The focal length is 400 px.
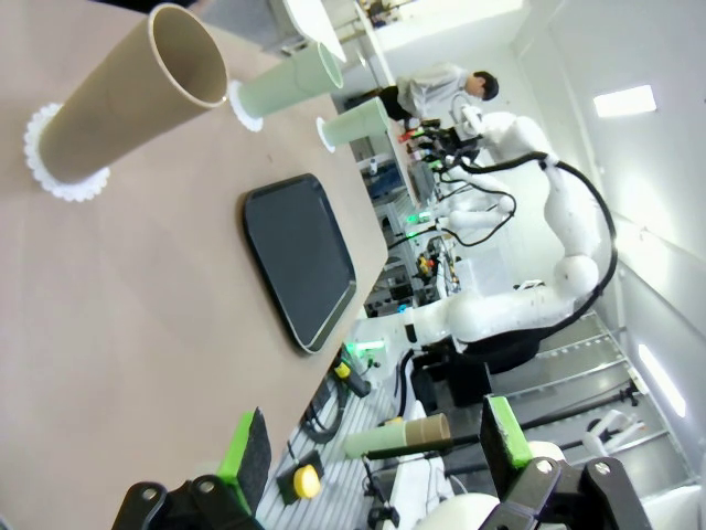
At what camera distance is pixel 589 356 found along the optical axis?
3801 millimetres

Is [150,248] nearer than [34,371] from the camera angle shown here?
No

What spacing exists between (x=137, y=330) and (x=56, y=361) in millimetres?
91

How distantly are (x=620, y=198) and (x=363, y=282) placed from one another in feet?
11.300

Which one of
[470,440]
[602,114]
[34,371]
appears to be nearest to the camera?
[34,371]

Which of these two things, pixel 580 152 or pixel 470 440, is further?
pixel 580 152

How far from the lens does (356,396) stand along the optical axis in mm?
1059

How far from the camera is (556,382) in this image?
3.749 metres

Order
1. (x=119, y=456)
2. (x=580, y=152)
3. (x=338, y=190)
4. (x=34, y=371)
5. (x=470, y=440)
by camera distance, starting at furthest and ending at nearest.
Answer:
(x=580, y=152) > (x=338, y=190) > (x=470, y=440) > (x=119, y=456) > (x=34, y=371)

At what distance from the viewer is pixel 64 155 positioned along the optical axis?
0.247m

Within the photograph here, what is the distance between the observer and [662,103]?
2.053 metres

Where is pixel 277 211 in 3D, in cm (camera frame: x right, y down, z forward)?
(-12.0, -9.6, 63.2)

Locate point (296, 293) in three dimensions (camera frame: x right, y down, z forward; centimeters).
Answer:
(-8.7, 3.4, 61.5)

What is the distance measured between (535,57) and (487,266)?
319.3 centimetres

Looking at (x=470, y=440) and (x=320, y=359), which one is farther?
(x=470, y=440)

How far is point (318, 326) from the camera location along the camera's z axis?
653 mm

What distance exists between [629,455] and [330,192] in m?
3.267

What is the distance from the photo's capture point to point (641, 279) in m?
3.092

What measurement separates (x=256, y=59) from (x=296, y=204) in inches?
12.54

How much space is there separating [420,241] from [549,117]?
3.112 m

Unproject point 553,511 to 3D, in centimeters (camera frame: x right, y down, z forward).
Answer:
(5.1, 6.1, 8.1)

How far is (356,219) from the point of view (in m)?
1.034

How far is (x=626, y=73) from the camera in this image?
2381 mm
